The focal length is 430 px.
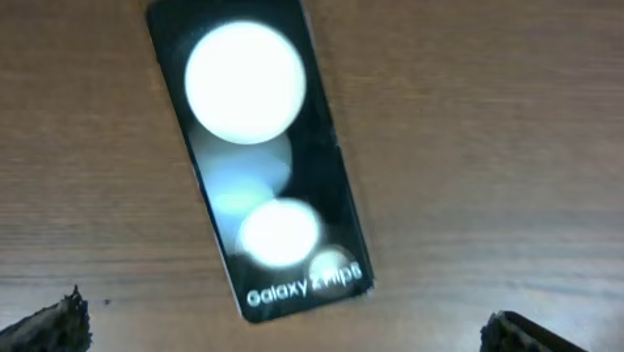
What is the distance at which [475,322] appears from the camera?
232mm

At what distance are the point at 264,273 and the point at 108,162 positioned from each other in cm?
9.8

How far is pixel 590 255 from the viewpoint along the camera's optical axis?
0.759 feet

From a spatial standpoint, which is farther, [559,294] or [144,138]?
[559,294]

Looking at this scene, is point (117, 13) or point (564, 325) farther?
point (564, 325)

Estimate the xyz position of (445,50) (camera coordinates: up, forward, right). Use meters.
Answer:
(0.062, 0.214, 0.066)

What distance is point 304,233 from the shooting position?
22.0cm

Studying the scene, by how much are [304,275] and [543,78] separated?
0.157 meters

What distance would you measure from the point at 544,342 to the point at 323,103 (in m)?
0.153

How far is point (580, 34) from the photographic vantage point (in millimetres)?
217

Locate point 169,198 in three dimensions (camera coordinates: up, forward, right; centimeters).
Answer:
(-1.2, 21.6, -7.3)

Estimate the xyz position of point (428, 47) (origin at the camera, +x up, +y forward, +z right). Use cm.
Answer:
(6.3, 21.3, 5.7)

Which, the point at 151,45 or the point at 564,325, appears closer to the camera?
the point at 151,45

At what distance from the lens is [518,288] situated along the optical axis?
23.1cm

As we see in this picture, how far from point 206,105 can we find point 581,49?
0.622 ft

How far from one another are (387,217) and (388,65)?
0.252 feet

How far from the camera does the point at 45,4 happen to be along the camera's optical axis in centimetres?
20.1

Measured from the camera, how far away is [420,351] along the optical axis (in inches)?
9.17

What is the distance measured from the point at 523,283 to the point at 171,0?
0.760 feet

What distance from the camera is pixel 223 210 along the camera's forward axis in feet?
0.710

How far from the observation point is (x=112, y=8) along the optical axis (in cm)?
20.3
